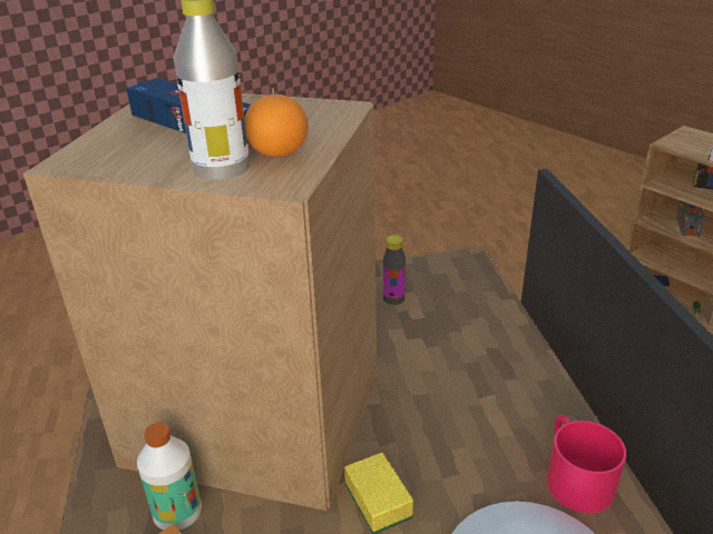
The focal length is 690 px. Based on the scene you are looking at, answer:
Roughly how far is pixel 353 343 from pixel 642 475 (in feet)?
1.908

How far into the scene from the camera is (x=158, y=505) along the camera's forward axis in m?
0.889

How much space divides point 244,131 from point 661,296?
27.12 inches

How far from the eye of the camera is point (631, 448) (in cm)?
119.1

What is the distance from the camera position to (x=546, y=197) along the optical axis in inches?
55.23

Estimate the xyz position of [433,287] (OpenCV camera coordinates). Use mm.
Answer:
(153, 41, 1369)

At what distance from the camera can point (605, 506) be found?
92.4 centimetres

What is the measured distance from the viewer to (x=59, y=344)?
265.2cm

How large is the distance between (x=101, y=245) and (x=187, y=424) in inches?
10.89

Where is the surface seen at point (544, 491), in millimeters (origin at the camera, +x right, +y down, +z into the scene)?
(260, 310, 955)

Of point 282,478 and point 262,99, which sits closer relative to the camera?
point 262,99

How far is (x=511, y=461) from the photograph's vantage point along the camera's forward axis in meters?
1.000

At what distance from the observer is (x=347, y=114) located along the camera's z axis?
0.875 meters

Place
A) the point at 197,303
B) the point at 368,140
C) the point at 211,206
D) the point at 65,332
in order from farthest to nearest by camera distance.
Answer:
the point at 65,332, the point at 368,140, the point at 197,303, the point at 211,206

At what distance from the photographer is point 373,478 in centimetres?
93.2

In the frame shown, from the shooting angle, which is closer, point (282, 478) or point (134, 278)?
point (134, 278)

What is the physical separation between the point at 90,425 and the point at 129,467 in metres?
0.124

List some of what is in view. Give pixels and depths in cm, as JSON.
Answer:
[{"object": "bottle", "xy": [168, 478], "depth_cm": 86.3}, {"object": "sponge", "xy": [379, 493], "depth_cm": 91.2}]
